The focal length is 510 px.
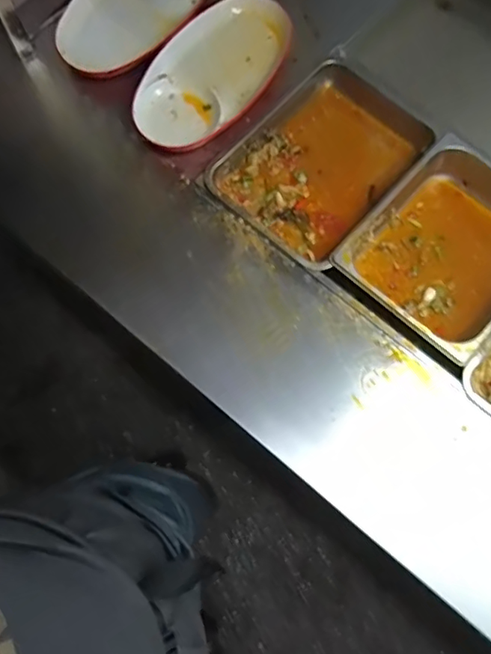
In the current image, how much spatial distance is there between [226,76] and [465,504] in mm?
771

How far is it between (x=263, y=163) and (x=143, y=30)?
0.31 metres

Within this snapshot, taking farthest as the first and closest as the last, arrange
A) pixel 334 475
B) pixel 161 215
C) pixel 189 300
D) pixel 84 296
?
pixel 84 296
pixel 161 215
pixel 189 300
pixel 334 475

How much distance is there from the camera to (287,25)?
948 mm

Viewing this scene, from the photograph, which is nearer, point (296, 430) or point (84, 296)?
point (296, 430)

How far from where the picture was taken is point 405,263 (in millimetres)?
863

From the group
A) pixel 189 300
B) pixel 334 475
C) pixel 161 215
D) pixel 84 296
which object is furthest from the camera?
pixel 84 296

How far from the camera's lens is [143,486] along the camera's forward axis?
2.219ft

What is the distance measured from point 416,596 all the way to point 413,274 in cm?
92.7

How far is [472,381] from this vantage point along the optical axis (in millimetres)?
743

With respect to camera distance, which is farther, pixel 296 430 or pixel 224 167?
pixel 224 167

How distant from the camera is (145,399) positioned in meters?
1.49

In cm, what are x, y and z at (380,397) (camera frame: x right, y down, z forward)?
(19.7, 10.7, 73.3)

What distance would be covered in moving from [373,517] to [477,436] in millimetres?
188

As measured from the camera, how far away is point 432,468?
70.5cm

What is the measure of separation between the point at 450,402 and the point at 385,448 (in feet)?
0.38

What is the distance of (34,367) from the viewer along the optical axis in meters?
1.48

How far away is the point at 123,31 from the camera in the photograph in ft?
3.09

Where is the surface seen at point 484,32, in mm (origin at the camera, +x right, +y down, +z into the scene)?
(457, -549, 1051)

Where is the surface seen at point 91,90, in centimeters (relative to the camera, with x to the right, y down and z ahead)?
(-25.0, -37.6, 90.0)

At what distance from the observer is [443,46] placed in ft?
3.46

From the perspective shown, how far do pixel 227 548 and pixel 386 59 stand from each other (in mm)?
1184

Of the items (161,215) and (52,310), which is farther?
(52,310)
